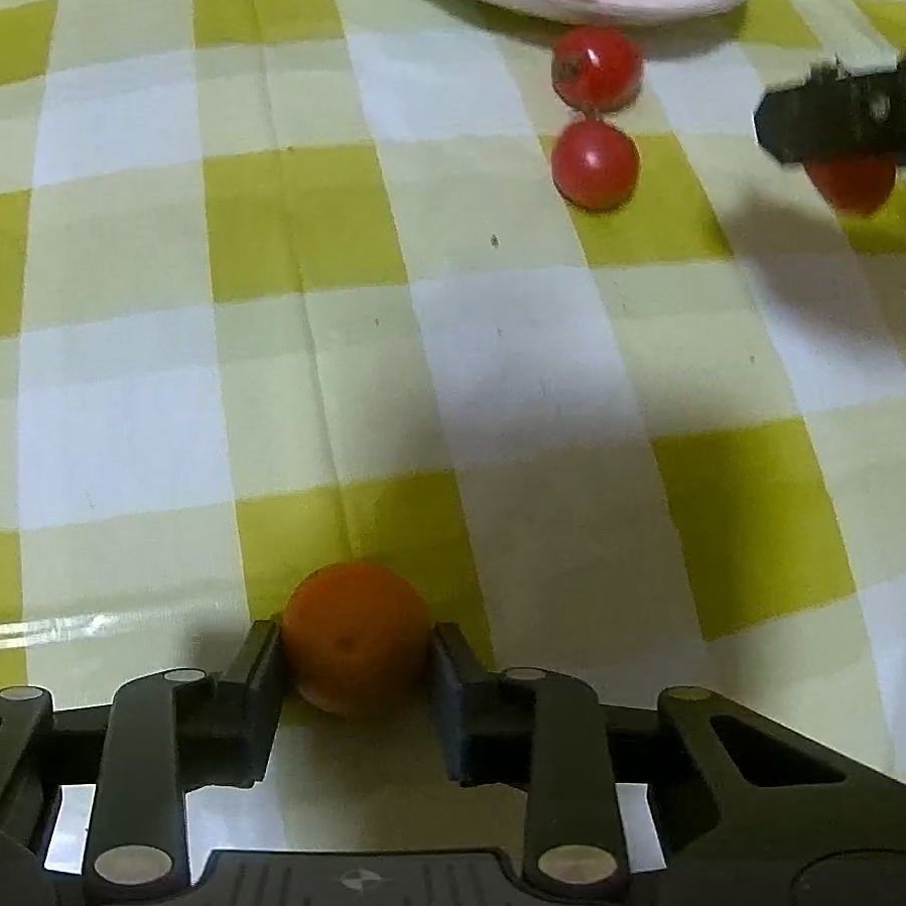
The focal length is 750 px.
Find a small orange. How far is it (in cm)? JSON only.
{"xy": [355, 637], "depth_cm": 13.9}
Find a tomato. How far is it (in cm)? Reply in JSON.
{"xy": [854, 183], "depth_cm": 13.0}
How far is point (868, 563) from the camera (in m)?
0.18
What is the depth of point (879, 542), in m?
0.19
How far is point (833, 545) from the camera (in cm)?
18.5
